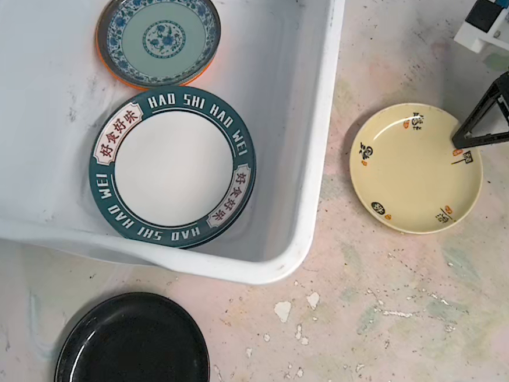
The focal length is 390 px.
1. When you look at this photo, can you tell me which of the two, the orange plate located at column 104, row 48 or the black plate located at column 133, row 377, is positioned farther away from the camera that took it?
the orange plate
2. Can you tell me which is farther away, the plastic bin located at column 11, row 132 or the teal patterned plate located at column 159, row 34?
the teal patterned plate
3. Checking: how far is the cream-yellow plate located at column 414, row 172 from my camera right now?
about 470 mm
4. I'm about to grab the cream-yellow plate located at column 414, row 172. How wide is it?
about 131 mm
5. Need depth of the white lettered plate located at column 173, row 168 from the camera.
about 442 mm
